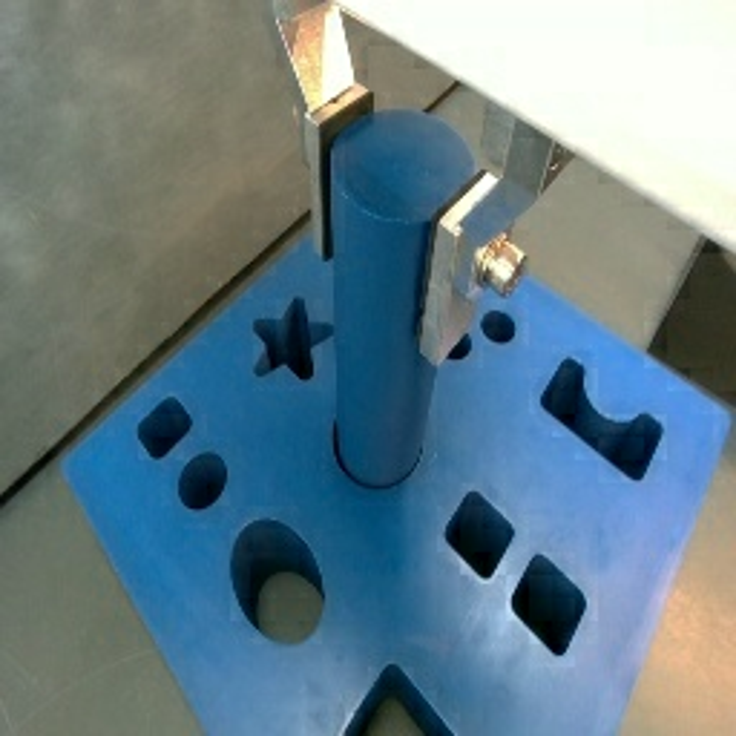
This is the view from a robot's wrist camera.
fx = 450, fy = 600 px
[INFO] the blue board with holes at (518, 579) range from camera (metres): 0.18
